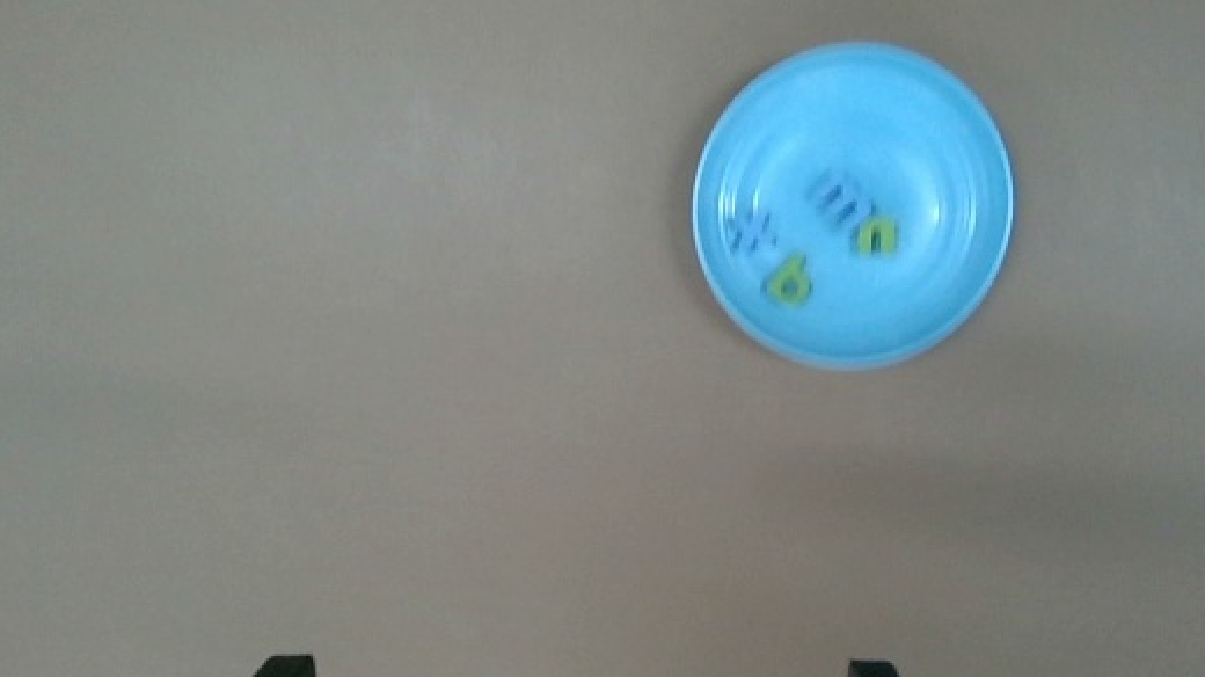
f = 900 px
The depth at the blue plate is 23 inches.
The true width of the blue plate is 8 inches.
